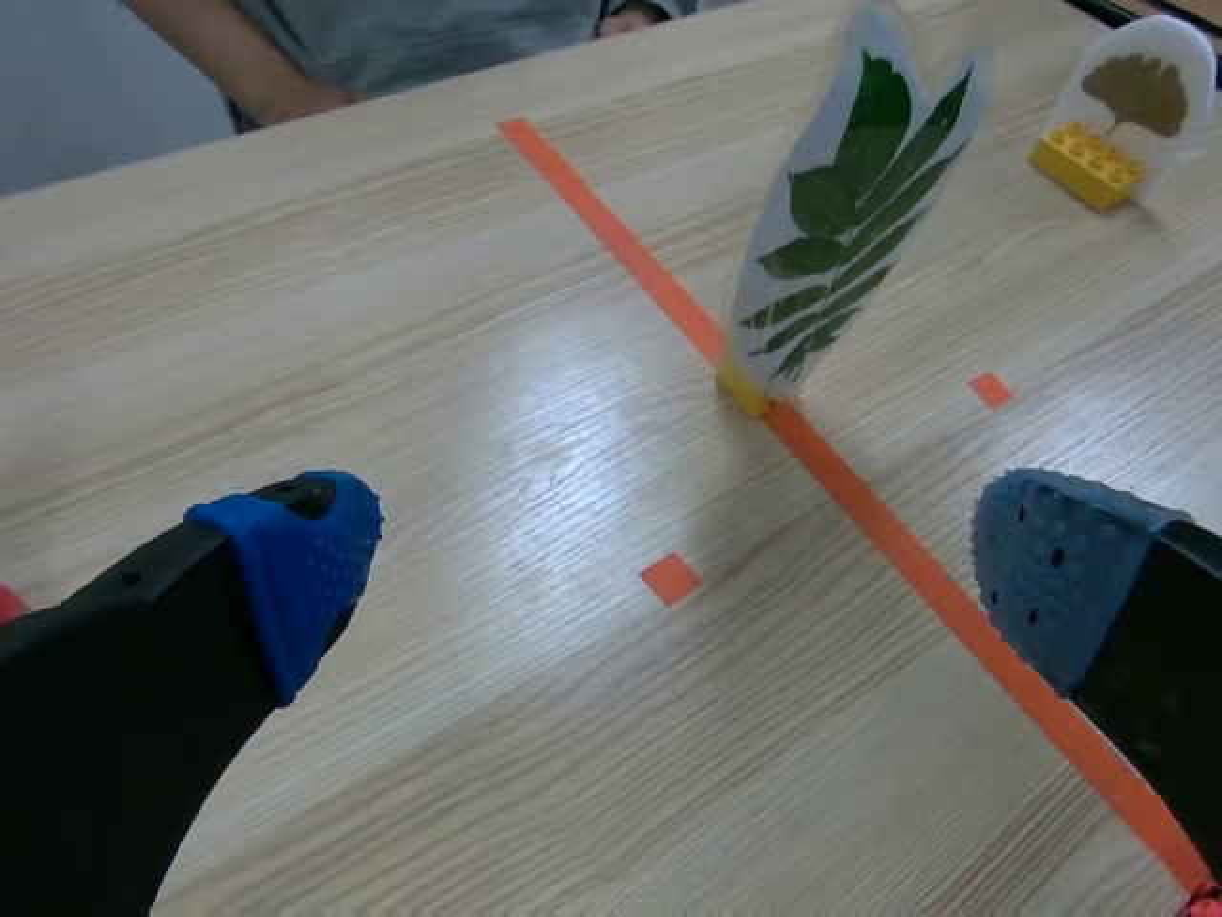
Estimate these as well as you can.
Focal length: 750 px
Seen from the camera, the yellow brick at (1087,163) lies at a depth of 0.480 m.
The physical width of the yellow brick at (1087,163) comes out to 0.040 m.
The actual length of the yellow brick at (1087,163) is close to 0.067 m.
